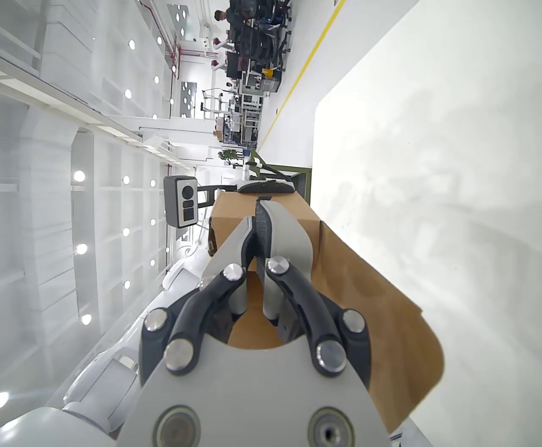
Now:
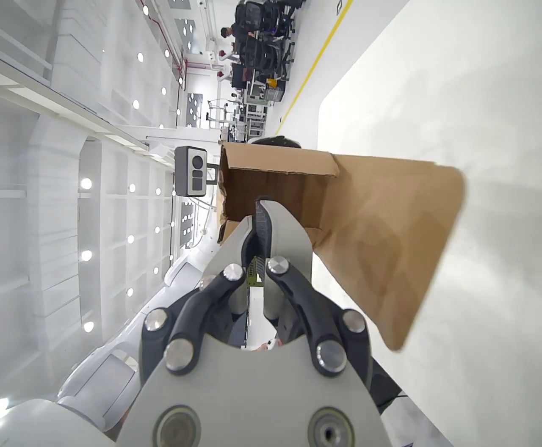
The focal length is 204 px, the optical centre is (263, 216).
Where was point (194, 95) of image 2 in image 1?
[188, 83]
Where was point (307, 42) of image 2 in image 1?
[304, 32]
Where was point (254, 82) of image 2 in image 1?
[249, 72]
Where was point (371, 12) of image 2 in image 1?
[371, 3]
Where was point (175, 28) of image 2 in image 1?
[168, 13]
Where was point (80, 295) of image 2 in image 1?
[77, 289]
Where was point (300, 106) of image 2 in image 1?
[297, 98]
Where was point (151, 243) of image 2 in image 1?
[147, 236]
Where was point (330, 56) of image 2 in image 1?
[328, 47]
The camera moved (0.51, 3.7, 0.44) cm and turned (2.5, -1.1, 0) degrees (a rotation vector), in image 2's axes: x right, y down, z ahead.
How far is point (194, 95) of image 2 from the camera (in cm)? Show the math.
Match in image 1: (188, 83)
Lens distortion: small
Without the rotation = (188, 83) rotated by (-2.5, 1.1, 0) degrees = (194, 96)
Disparity in y = 96 - 95 = 1 px, too small to triangulate
Depth: about 609.5 cm
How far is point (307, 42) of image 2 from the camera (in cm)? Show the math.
Match in image 1: (304, 32)
Lens distortion: too large to triangulate
Depth: about 268.9 cm
